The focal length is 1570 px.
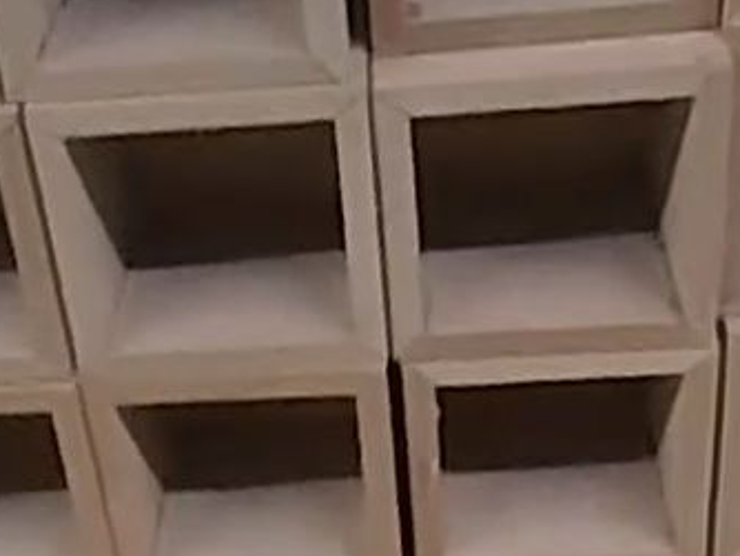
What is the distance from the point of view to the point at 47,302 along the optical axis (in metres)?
0.299

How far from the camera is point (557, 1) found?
28.4 centimetres

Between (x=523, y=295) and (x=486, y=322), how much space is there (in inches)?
0.40

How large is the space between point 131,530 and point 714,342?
0.125m

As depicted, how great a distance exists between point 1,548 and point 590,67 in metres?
0.178

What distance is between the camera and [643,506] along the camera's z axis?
34.3 cm

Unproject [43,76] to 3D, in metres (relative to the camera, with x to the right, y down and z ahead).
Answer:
(-0.059, -0.036, 0.278)

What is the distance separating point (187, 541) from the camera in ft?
1.139

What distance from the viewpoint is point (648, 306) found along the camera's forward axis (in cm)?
30.8

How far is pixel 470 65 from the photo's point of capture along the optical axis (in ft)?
0.913

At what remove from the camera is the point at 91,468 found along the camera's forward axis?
1.043 ft

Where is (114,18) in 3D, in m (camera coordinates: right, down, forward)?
(-0.048, -0.048, 0.290)

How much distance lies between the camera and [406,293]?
0.985 feet

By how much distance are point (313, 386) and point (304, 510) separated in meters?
0.051

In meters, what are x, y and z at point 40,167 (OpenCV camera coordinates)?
(-0.060, -0.020, 0.281)

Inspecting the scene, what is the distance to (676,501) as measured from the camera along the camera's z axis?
33.6 centimetres

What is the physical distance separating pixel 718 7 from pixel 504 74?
0.038m
